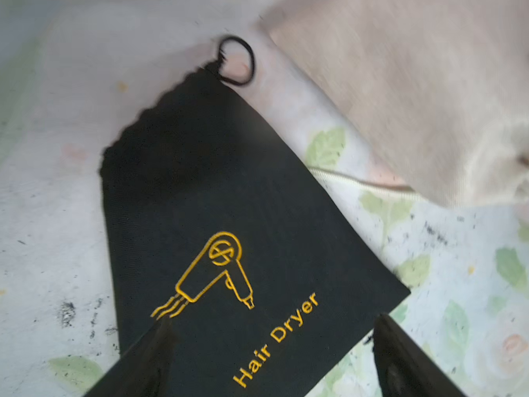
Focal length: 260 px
How far from the camera would you say the flat black cloth drawstring pouch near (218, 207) is? Tell me briefly.
Answer: I'd estimate 20.8 cm.
What's the lateral misalignment of the flat black cloth drawstring pouch relative to the jaws? Tell me briefly.
Answer: Approximately 4.6 cm to the left.
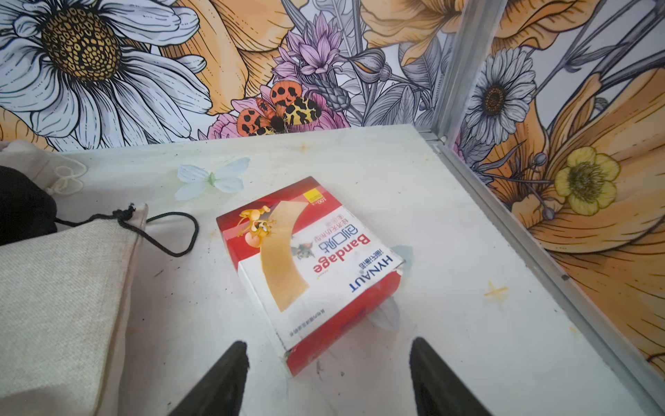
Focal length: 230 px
How far from the camera would you say the bandage box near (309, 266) is? Tell me briefly.
Answer: I'd estimate 17.8 cm.
What's the lateral misalignment of the bandage box relative to the jaws? Tell me briefly.
Answer: Approximately 1.4 cm to the left.
